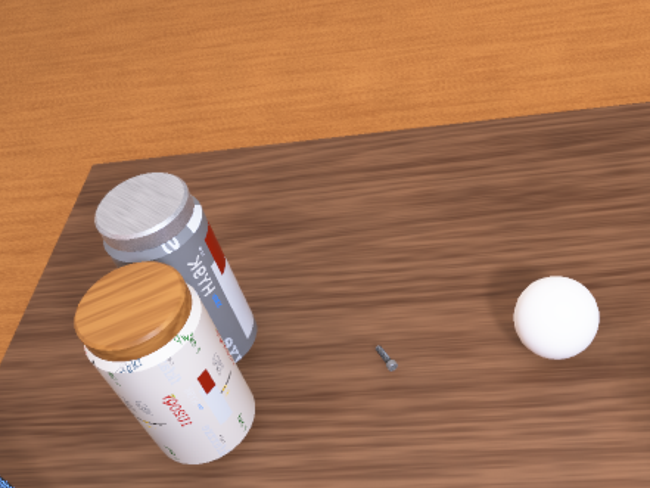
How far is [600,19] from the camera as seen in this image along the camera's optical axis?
6.836 ft

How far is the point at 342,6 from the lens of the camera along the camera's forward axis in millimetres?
2456

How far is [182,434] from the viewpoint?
0.474 m

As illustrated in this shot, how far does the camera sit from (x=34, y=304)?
0.663m

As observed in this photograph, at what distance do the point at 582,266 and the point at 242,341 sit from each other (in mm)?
265

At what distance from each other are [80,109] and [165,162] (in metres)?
1.719

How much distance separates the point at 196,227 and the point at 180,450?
148mm

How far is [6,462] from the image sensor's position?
1.799ft

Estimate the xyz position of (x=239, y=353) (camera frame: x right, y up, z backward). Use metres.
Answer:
(-0.064, -0.082, -0.555)

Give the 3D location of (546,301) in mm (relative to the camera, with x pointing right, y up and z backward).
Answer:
(144, -37, -469)

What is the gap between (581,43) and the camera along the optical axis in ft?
6.639

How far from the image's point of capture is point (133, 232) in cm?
46.2

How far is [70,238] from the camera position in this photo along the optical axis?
717mm

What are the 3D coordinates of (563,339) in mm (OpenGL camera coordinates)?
(155, -62, -465)

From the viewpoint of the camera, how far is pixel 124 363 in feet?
1.401
